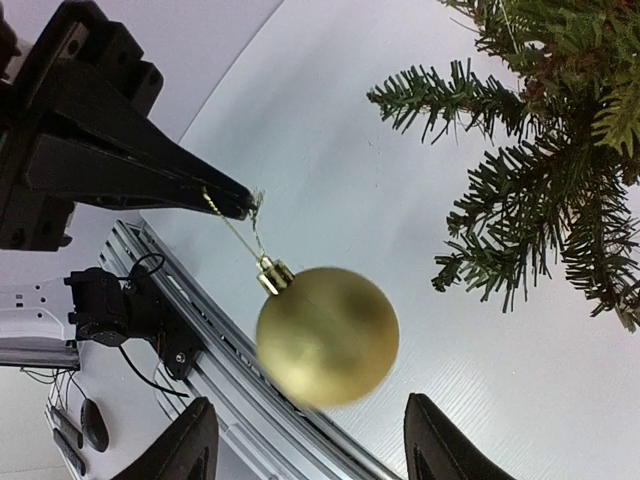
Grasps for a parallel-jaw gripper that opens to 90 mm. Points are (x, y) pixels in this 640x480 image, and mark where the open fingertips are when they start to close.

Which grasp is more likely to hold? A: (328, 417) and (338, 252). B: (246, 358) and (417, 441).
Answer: A

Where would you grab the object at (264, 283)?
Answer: [[332, 242], [351, 422]]

